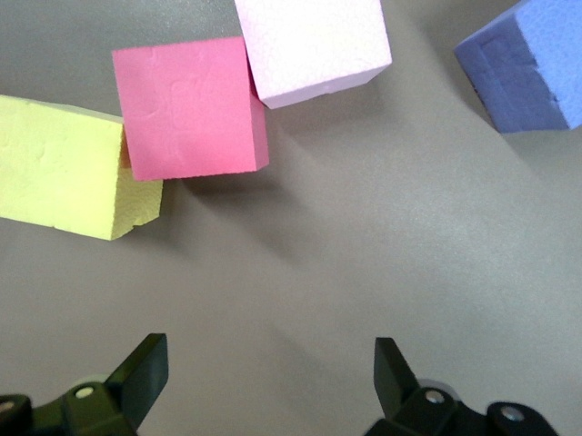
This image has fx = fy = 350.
Say how far pixel (368, 55) is from pixel (384, 380). (in meters) Return JSON.
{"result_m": 0.135}
Of the two, pixel (566, 47) and pixel (265, 143), which one is farther back? Return JSON.
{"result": "pixel (265, 143)"}
Is it the case that pixel (368, 55) is closer to the camera than pixel (199, 276)? Return JSON.
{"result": true}
What's the z-distance of pixel (543, 195) from the camera? (in meters) Return JSON.
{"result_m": 0.223}
What's the depth of pixel (384, 380) in this frame? (in meters) Return JSON.
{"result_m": 0.136}
How far is pixel (543, 195) away from pixel (60, 128)? (in meters) Return JSON.
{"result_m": 0.277}
